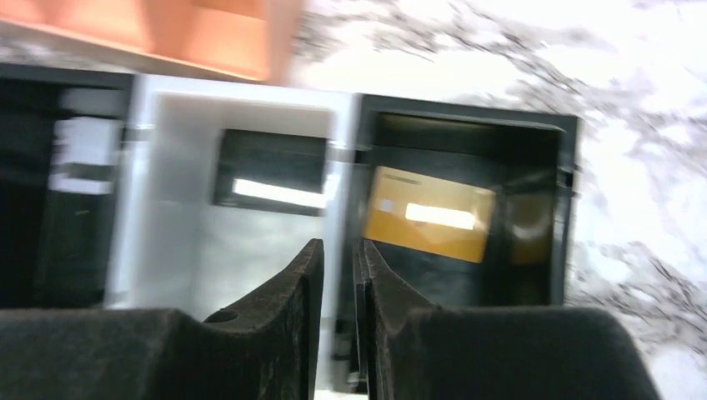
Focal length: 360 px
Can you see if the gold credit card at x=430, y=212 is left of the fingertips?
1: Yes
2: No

2

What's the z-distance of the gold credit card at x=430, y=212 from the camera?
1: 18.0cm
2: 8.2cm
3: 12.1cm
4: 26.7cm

4

